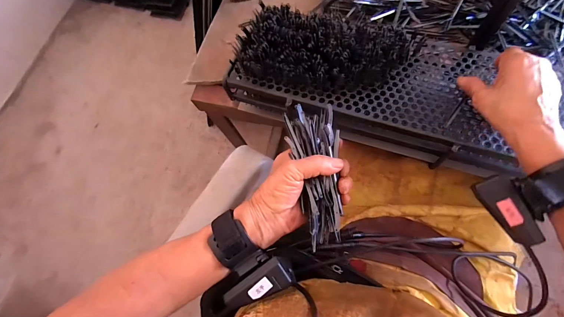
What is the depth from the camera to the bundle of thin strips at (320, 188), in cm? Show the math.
Opposite edges: (296, 104), (327, 242)
Real size parallel to the image plane ≈ 16.1 cm
Apparent size = sqrt((327 - 296)^2 + (242 - 104)^2) = 141 px
Focal length ≈ 280 px
Distance = focal length * real size / apparent size = 280 * 16.1 / 141 = 32.0 cm
